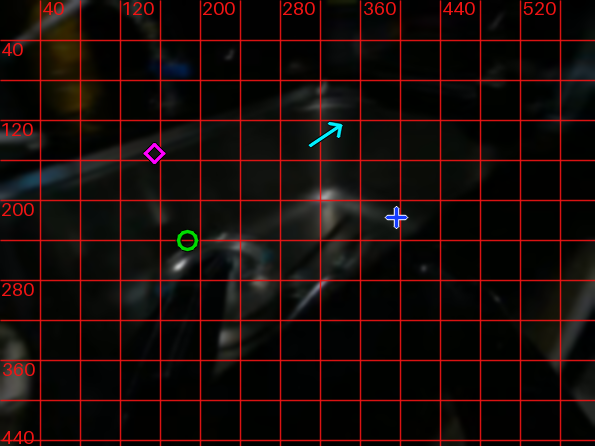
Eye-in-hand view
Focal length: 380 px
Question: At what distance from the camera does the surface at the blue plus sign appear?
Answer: Looks like 527 mm.

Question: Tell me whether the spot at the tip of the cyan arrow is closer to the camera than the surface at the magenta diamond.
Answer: No.

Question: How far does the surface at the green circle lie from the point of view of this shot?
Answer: 486 mm from the camera.

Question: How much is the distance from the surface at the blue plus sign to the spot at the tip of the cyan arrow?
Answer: Estimated: 153 mm.

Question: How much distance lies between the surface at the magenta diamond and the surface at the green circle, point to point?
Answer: Close to 126 mm.

